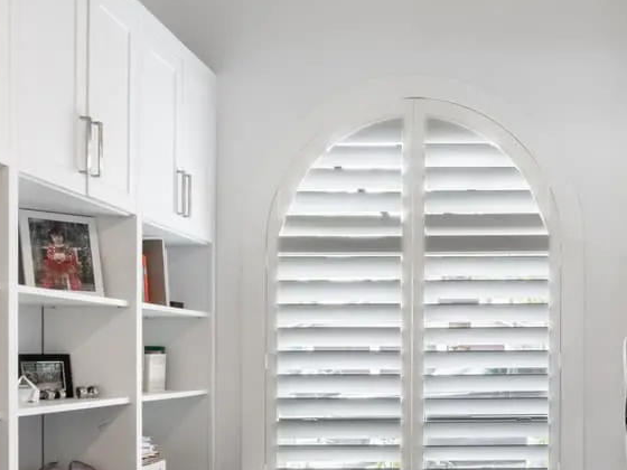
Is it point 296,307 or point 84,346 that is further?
point 296,307

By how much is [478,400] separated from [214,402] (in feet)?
3.80

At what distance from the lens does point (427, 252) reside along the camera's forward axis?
15.0 feet

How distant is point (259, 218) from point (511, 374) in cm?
130

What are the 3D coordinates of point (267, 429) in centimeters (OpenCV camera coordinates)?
(-20, 85, 461)

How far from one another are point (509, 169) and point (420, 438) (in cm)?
123

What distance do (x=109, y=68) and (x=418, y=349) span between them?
6.03ft

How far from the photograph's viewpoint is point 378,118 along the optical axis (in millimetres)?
4695

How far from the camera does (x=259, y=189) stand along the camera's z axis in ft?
15.5

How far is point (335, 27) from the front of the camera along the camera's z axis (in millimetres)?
4775

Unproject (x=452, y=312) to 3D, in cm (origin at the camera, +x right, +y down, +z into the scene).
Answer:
(60, 34, 453)

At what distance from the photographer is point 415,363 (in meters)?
4.53

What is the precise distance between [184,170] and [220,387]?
40.0 inches

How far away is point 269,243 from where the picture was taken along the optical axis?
4687 mm

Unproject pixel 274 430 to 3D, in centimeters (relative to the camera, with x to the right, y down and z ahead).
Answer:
(-17, 86, 460)

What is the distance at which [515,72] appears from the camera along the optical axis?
4679mm

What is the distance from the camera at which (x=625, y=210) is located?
455 cm

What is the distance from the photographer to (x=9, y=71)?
281 centimetres

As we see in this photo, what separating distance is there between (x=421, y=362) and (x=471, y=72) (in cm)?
130

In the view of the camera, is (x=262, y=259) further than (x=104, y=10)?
Yes
